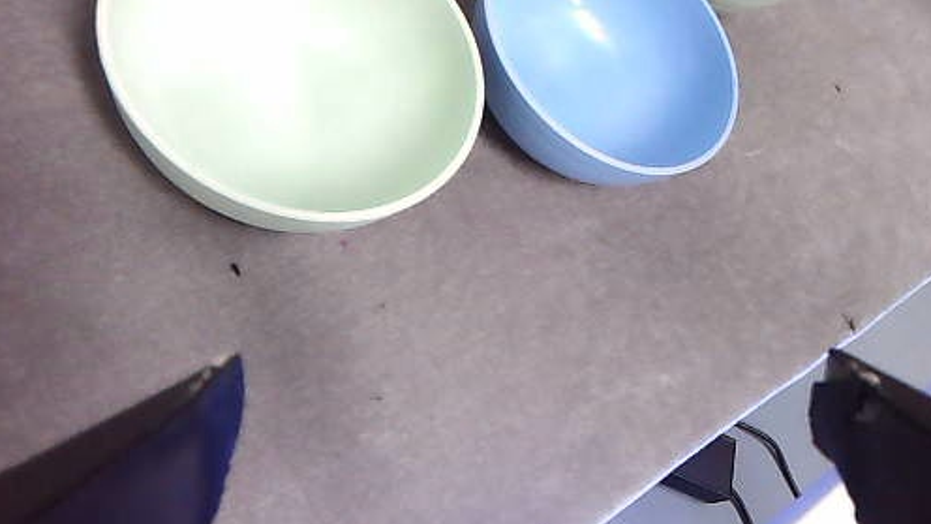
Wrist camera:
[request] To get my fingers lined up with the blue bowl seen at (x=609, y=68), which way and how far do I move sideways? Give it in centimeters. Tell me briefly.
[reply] Should be 3.9 cm to the right.
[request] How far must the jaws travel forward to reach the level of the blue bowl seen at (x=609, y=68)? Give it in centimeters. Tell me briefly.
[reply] About 32.3 cm, forward only.
